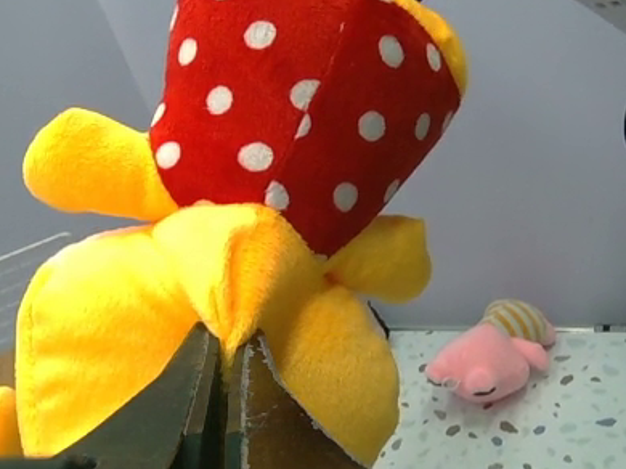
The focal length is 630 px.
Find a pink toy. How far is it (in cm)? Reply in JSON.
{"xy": [487, 365], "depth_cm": 77.3}
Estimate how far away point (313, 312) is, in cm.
15.3
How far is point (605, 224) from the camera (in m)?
0.827
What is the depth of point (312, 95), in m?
0.151
